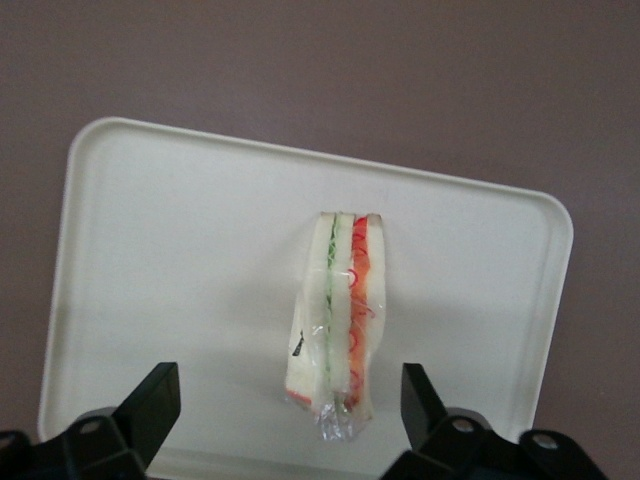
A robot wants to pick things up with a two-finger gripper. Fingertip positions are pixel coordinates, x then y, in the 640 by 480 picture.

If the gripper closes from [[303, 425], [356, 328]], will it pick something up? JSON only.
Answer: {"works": false, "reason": "finger_hits_object"}

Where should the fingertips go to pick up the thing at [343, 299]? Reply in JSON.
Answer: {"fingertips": [[278, 316], [394, 327]]}

